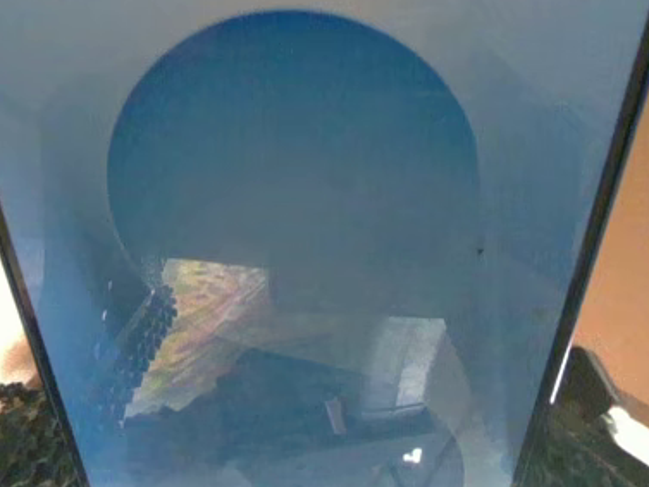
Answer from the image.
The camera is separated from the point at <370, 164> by 0.06 m.
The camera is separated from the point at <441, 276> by 0.07 m.
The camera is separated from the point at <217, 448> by 0.09 m.
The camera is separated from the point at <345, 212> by 0.07 m.
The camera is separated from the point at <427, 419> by 0.09 m.
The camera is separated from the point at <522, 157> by 0.06 m.
